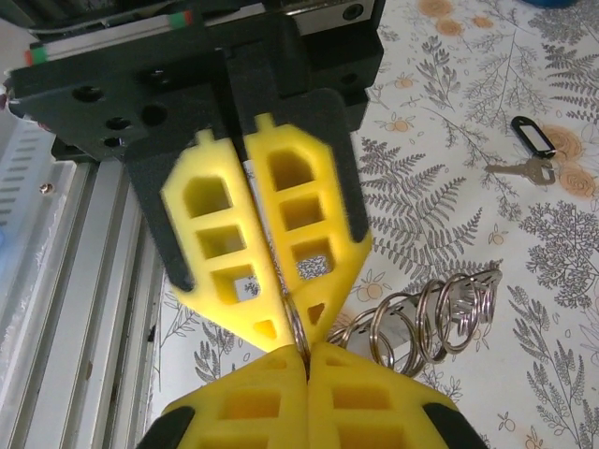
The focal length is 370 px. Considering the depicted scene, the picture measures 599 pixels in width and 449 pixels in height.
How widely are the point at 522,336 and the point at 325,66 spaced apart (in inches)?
8.30

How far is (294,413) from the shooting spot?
61 mm

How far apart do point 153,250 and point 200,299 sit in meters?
0.201

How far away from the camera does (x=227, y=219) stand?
0.092 metres

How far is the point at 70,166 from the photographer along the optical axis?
1.009 ft

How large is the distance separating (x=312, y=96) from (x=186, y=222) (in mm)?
44

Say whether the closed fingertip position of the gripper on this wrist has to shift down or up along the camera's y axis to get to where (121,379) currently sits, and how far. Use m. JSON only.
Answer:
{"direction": "down", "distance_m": 0.064}

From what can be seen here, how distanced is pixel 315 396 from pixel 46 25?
4.20 inches

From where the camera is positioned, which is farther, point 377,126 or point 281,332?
point 377,126

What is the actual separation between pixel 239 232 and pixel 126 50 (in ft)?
0.170

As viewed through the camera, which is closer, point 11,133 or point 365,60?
point 365,60

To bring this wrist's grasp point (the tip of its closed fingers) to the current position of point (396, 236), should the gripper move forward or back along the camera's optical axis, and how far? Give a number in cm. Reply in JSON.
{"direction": "forward", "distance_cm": 17.3}

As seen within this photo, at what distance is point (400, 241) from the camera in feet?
0.865

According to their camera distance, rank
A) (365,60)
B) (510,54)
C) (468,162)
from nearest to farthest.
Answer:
(365,60) < (468,162) < (510,54)

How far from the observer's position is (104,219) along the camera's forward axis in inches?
11.13

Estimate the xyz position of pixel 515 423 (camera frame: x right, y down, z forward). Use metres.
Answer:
(0.120, 0.112, 0.204)

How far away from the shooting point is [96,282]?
25.7 cm

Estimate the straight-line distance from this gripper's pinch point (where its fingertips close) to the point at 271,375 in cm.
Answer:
2.1

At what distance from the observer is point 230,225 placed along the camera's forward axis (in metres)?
0.092

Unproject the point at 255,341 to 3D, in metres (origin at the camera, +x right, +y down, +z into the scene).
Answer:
(-0.012, 0.031, 0.096)

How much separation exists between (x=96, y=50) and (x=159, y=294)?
20.3 cm

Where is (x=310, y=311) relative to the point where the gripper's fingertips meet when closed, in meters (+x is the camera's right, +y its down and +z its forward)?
(0.001, -0.013, 0.004)

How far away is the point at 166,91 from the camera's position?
0.313 ft

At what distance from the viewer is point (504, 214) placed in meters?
0.272

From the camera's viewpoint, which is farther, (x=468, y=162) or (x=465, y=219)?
(x=468, y=162)

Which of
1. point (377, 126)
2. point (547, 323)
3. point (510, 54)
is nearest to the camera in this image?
point (547, 323)

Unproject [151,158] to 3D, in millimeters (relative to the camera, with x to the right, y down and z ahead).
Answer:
(-37, -16, 89)
